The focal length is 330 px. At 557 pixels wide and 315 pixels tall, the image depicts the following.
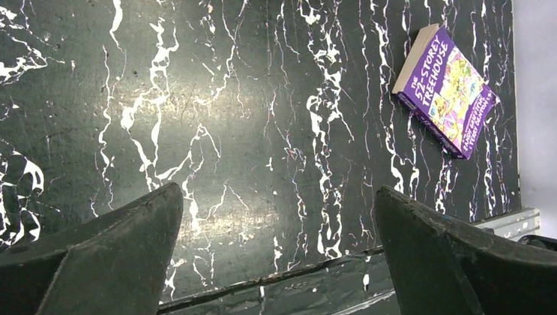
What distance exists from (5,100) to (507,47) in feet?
2.700

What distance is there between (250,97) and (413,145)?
28.8 centimetres

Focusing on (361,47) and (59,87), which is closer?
(59,87)

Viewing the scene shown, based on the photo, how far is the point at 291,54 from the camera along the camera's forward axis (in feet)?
1.308

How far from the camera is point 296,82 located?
40.2cm

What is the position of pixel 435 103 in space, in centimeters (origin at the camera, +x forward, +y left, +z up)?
(50.2, -24.7, 8.5)

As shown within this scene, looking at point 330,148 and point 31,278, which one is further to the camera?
point 330,148

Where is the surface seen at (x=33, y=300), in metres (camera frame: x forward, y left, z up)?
(0.062, 0.046, -0.027)

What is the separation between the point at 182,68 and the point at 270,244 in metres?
0.220

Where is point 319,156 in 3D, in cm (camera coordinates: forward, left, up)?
(42.0, -5.4, 0.2)

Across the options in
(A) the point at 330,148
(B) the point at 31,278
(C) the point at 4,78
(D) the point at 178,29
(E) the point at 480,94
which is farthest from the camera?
(E) the point at 480,94

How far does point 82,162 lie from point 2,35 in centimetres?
11.8

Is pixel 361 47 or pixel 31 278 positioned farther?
pixel 361 47

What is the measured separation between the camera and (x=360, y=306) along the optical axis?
0.455m

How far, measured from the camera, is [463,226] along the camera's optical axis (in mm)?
95

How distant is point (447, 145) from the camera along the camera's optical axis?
0.541m

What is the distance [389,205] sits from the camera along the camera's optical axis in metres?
0.129

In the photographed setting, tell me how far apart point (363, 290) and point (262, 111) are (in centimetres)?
29.3

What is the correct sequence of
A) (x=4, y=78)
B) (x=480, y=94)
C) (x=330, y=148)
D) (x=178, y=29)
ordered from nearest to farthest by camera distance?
(x=4, y=78) → (x=178, y=29) → (x=330, y=148) → (x=480, y=94)

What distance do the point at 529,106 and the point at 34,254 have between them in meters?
0.880

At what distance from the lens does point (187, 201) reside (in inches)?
13.28

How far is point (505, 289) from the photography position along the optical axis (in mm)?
62

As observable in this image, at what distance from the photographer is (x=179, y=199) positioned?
0.491ft
